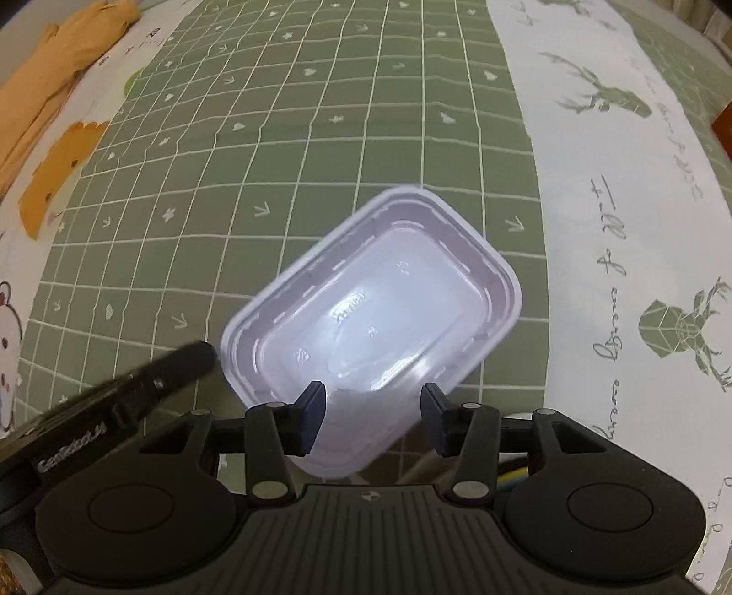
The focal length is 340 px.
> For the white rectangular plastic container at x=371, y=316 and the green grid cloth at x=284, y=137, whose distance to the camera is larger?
green grid cloth
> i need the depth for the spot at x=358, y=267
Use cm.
20.9
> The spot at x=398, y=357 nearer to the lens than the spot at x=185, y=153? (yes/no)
Yes.
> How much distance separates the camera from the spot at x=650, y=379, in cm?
20.2
